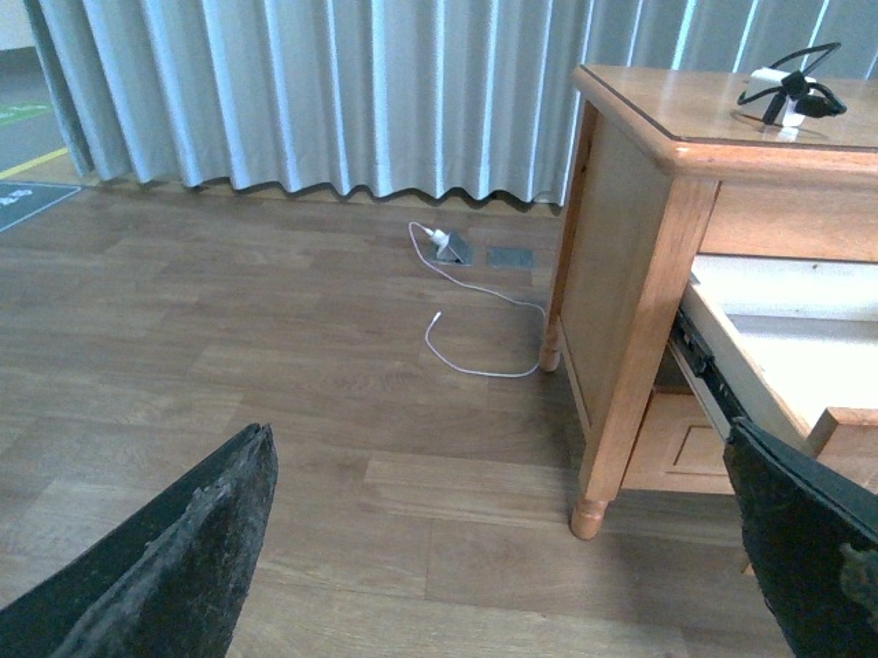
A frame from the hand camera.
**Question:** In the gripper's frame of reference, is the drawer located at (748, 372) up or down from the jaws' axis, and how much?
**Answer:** Down: 146 millimetres

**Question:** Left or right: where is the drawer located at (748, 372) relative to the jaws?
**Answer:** Right

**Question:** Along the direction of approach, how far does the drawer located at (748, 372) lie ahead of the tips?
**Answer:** 245 millimetres

